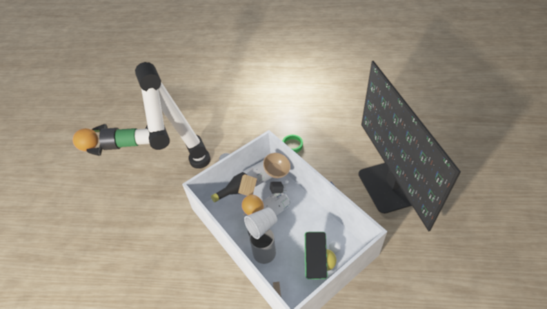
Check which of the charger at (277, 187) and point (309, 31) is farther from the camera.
Of the charger at (277, 187) and point (309, 31), the more distant from the viewpoint is point (309, 31).
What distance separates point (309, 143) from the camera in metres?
From where the picture was taken, point (309, 143) is about 1.7 meters away.
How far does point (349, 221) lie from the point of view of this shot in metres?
The range from the camera to point (349, 221) is 1.4 meters.
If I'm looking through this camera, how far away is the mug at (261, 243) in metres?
The camera depth at the mug at (261, 243) is 1.4 meters.
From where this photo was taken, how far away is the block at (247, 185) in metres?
Seen from the camera, the block at (247, 185) lies at a depth of 1.4 meters.
